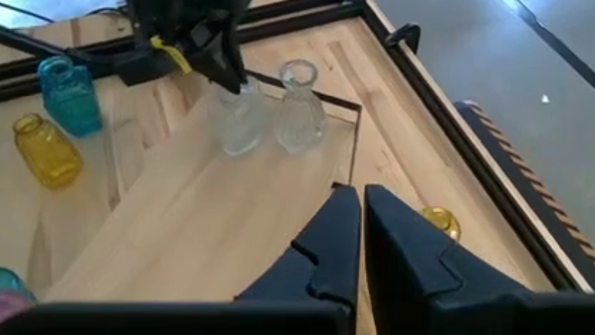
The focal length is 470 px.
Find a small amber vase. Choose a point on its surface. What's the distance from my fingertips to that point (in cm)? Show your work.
Where the fingertips would meet: pixel (362, 204), depth: about 10.9 cm
Small amber vase: pixel (47, 152), depth: about 62.3 cm
Forward = object depth - fingertip depth = 62.3 - 10.9 = 51.4 cm
Right of the fingertips: about -37.5 cm
Down from the fingertips: about 1.9 cm
Straight-line distance = sqrt(forward^2 + right^2 + down^2) = sqrt(51.4^2 + (-37.5)^2 + 1.9^2) = 63.7 cm
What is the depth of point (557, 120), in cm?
189.0
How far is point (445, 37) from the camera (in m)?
2.215
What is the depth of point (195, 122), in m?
0.559
